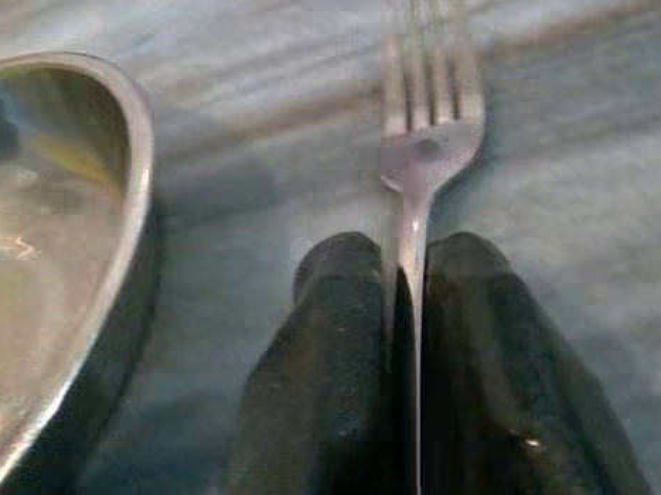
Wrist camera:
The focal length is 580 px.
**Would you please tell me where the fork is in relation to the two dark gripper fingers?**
The fork's handle is between the two dark gripper fingers.

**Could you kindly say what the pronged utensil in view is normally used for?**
It is normally used for picking up and eating food.

**Depth estimate for the fork seen at (429,147), please. In cm, please. Roughly is fine.**
It's about 12 cm away.

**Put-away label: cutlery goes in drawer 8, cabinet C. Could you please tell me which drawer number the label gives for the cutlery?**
The label gives drawer 8 for the cutlery.

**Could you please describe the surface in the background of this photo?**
It is a greyish surface with pale and brownish streaks.

